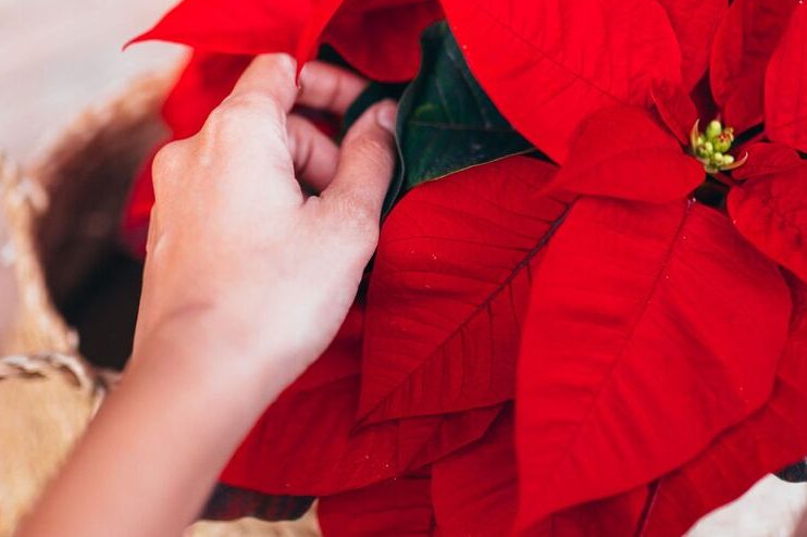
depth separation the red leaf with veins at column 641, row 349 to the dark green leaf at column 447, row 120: 83 mm.
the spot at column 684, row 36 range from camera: 537 mm.
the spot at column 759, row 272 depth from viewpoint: 500 mm.
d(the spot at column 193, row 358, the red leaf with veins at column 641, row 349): 161 mm.
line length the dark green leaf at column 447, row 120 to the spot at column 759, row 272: 143 mm.
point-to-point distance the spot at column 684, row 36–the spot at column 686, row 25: 4 mm.
